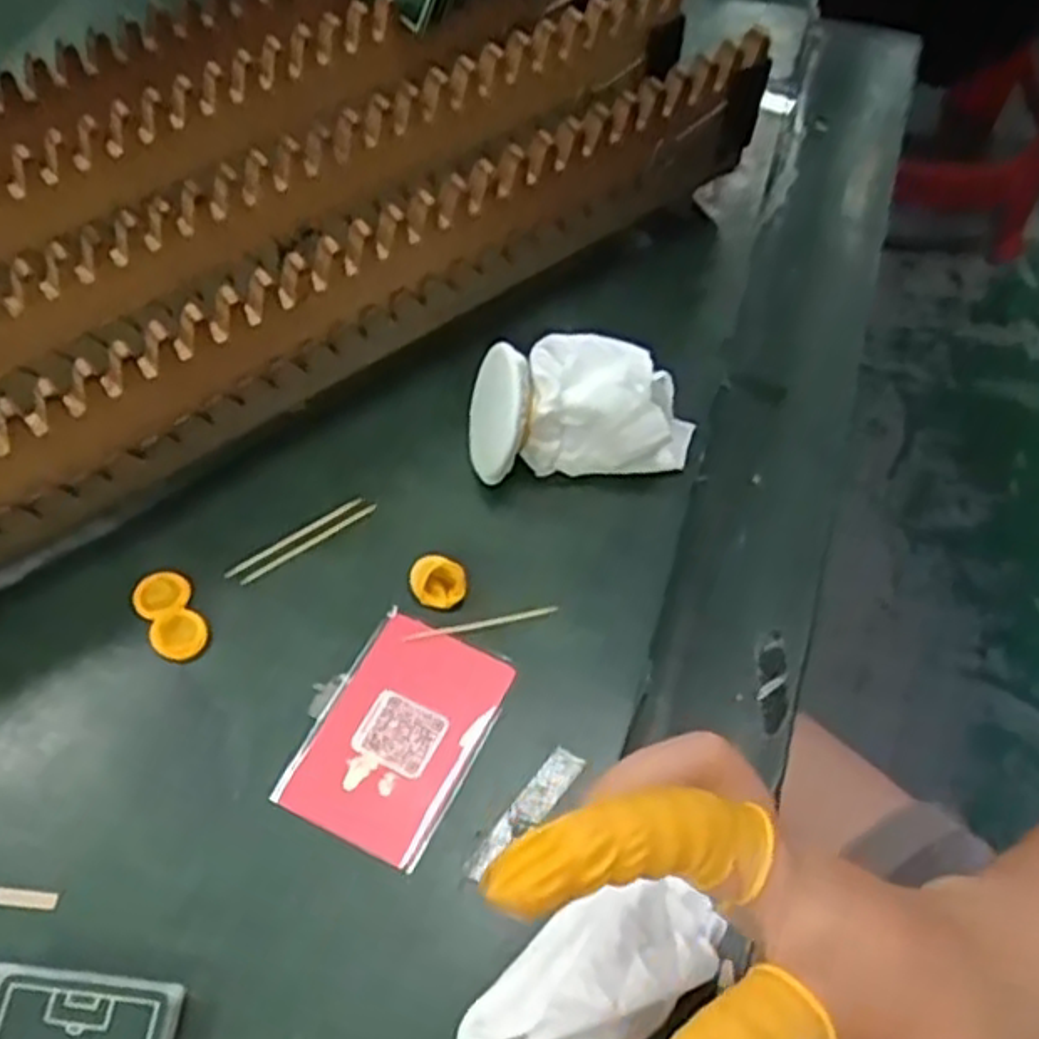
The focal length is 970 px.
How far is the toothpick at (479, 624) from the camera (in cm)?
37.4
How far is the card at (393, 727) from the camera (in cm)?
35.7
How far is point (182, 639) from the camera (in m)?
0.37
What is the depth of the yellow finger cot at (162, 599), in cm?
38.0
